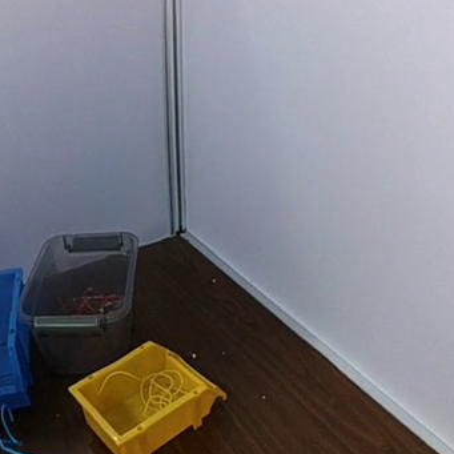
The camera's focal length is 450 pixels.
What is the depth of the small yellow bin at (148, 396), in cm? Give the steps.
Actual size ≈ 12.7 cm
Edges: (121, 359), (175, 435)
Size in pixels = √((175 − 121)² + (435 − 359)²) = 93 px
Depth = focal length × actual size ÷ size in pixels = 450 × 12.7 ÷ 93 = 61.5 cm
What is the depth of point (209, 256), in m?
0.977
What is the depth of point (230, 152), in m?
0.835
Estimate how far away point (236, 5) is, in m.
0.679
